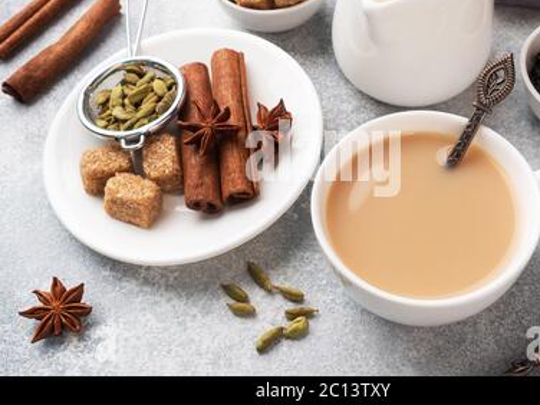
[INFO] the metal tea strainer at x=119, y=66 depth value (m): 0.642
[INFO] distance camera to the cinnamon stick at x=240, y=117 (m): 0.633
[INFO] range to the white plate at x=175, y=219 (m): 0.607
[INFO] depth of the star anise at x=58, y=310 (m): 0.576
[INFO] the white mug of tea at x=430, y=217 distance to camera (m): 0.567
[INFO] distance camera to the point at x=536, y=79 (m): 0.641
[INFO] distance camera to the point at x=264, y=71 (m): 0.658
